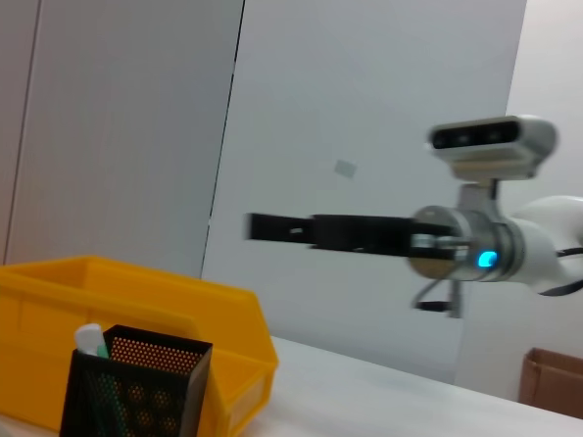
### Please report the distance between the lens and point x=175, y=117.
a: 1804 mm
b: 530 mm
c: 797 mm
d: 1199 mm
c: 797 mm

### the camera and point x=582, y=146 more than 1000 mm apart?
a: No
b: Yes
b: Yes

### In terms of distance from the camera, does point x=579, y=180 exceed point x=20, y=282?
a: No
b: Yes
b: Yes

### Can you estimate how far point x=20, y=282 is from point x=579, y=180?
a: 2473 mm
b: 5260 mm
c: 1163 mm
a: 2473 mm

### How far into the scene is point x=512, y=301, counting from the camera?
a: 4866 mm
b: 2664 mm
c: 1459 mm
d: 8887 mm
b: 2664 mm

